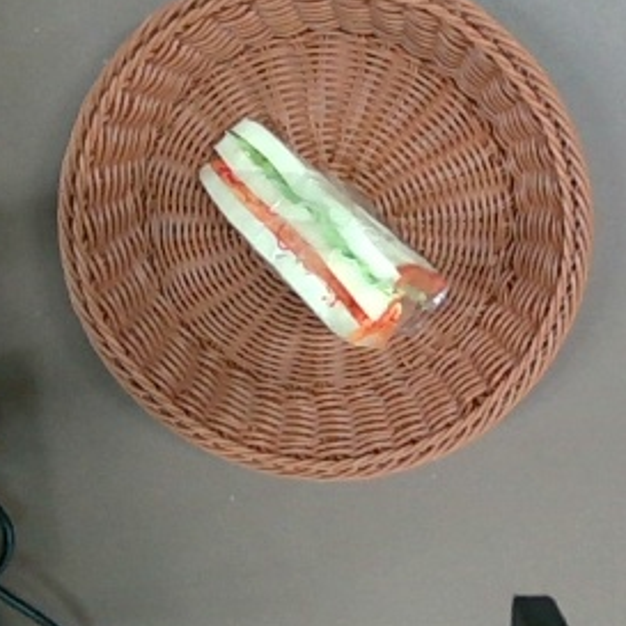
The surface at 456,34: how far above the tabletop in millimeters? 49 mm
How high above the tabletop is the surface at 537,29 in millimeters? 0 mm
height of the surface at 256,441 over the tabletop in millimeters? 47 mm
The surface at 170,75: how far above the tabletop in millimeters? 33 mm
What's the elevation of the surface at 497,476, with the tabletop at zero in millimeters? 0 mm
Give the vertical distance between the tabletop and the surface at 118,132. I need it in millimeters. 41 mm
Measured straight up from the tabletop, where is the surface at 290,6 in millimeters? 37 mm
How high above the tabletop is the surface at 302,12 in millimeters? 31 mm
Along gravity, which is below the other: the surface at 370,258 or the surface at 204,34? the surface at 204,34
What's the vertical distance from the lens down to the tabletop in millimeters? 533 mm
